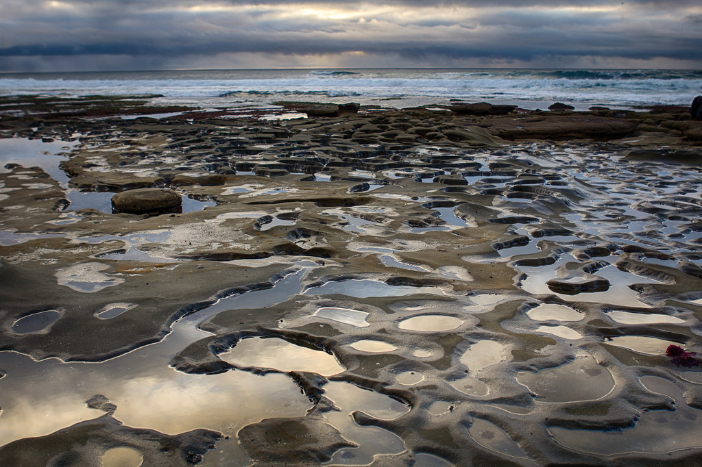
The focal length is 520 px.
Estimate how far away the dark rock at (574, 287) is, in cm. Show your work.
Edges: (548, 287), (610, 285)
Actual size ≈ 37.6 cm
Size in pixels = sqrt((610 - 548)^2 + (287 - 285)^2) = 62 px
Distance from the camera = focal length * actual size / size in pixels = 520 * 37.6 / 62 = 315.4 cm
